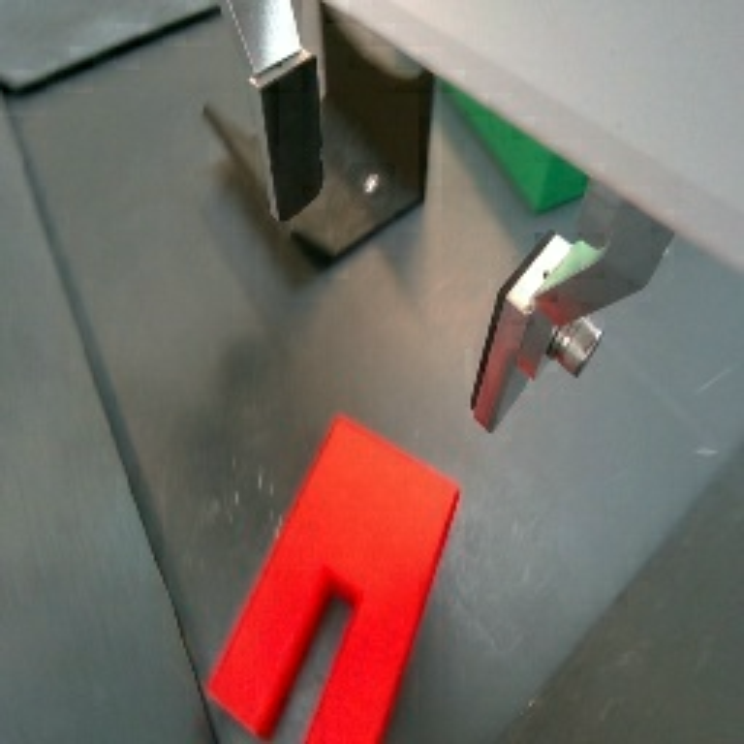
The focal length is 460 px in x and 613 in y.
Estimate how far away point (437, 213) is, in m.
0.314
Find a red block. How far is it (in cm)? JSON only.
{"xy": [367, 524], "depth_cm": 19.4}
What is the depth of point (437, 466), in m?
0.231
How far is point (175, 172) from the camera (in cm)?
34.1
